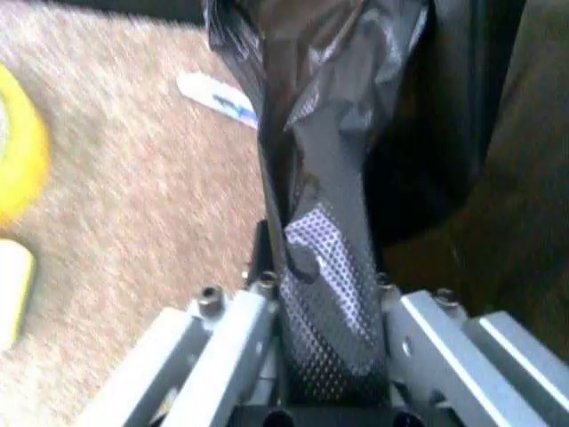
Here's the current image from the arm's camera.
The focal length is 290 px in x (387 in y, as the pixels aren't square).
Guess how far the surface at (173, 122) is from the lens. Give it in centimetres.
Approximately 33.5cm

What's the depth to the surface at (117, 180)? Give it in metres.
Approximately 0.309m

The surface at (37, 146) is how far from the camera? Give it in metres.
Approximately 0.275m

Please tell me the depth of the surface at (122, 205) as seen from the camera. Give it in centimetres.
Approximately 30.6cm

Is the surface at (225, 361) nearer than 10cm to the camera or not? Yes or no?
Yes

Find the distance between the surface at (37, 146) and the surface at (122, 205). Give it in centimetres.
Approximately 8.3cm

